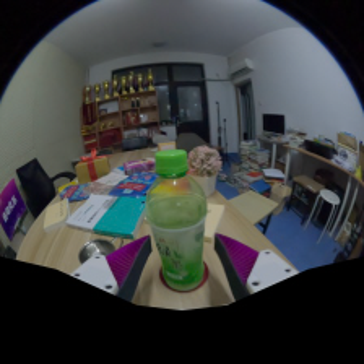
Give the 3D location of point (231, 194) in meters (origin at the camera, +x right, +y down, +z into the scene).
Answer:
(0.711, 0.190, 1.989)

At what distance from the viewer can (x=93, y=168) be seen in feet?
2.213

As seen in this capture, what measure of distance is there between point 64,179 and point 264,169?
3208 mm

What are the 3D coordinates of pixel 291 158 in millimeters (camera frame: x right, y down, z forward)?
(1636, -342, 1640)

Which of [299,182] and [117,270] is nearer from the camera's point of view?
[117,270]

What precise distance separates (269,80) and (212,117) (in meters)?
1.790

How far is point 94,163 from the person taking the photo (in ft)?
2.206

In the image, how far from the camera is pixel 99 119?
251.5cm

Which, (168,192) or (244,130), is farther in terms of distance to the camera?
(244,130)

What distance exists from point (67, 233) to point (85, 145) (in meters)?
3.085

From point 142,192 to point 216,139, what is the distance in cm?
328.0

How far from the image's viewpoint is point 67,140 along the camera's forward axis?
6.067 ft

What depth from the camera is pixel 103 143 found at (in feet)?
8.752

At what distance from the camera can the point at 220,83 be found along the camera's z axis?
9.502 ft

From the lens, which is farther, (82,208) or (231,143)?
(231,143)

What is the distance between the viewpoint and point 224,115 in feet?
10.622

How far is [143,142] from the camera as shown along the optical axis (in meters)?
2.118
